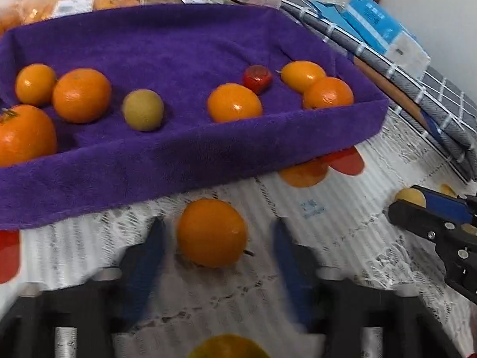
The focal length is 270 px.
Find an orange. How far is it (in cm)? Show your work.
Location: (212, 230)
Edge pixels: (179, 222), (245, 244)
Apparent size = √((245 - 179)² + (244 - 222)²) = 70 px
True size ≈ 3.1 cm
Distance = focal length × true size / apparent size = 270 × 3.1 / 70 = 12.0 cm
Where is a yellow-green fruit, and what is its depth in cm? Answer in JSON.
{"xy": [142, 108], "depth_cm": 15.6}
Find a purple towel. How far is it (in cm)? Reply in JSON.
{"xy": [178, 51], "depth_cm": 24.5}
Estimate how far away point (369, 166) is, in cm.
19.0
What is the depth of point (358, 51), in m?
0.252
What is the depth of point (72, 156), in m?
0.107
